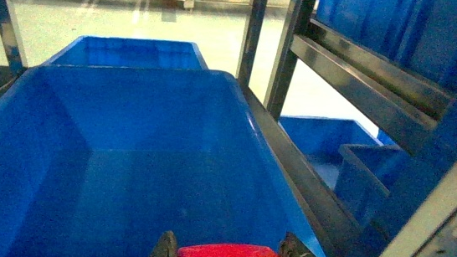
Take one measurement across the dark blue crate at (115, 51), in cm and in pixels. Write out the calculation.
True size: about 32.6 cm
Edges: (62, 49), (201, 55)
Size in pixels = sqrt((201 - 62)^2 + (55 - 49)^2) = 139 px
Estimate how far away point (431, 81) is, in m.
0.519
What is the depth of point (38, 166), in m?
0.510
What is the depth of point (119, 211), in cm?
50.9
